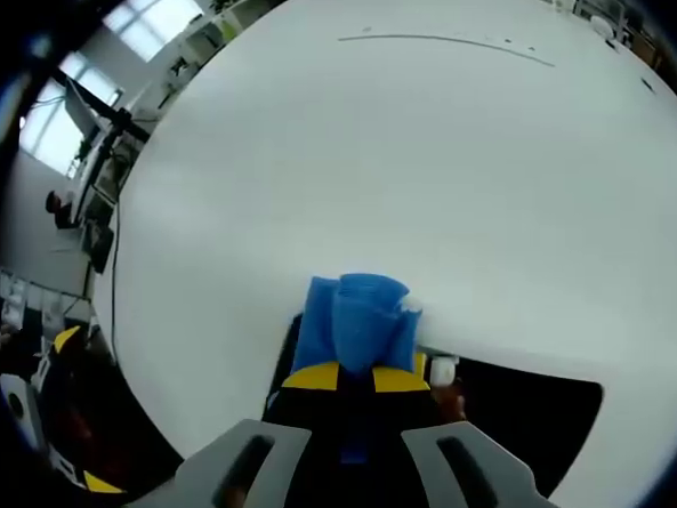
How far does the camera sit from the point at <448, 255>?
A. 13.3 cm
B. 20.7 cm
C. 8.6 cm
A. 13.3 cm
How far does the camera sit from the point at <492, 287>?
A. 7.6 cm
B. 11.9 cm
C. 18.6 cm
B. 11.9 cm
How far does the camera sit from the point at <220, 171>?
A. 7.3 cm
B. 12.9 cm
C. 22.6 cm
C. 22.6 cm
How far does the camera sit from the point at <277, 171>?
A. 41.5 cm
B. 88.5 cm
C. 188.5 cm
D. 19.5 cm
D. 19.5 cm
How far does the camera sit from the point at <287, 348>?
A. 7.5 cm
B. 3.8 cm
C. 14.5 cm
C. 14.5 cm
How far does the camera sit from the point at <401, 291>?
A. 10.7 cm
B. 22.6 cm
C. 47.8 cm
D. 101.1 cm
A. 10.7 cm
